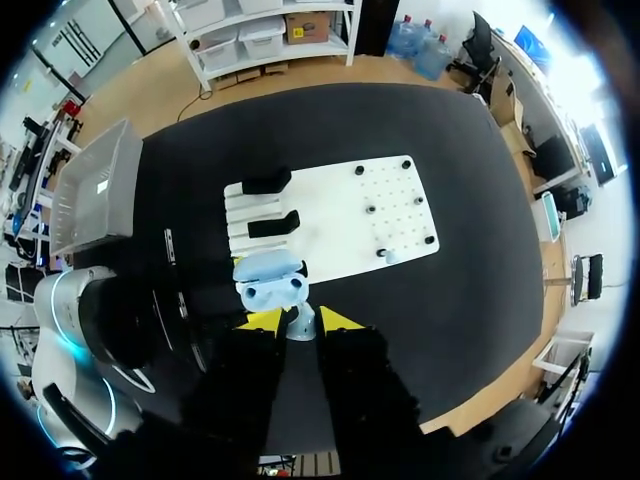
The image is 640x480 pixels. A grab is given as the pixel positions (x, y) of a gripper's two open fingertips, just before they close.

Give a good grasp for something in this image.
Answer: [[372, 262], [395, 250]]

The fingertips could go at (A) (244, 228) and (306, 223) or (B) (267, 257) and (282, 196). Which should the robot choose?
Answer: A

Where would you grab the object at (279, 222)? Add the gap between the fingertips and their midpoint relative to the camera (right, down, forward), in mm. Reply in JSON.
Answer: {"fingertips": [[245, 234], [305, 220]], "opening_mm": 81, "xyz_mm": [-42, -7, 271]}

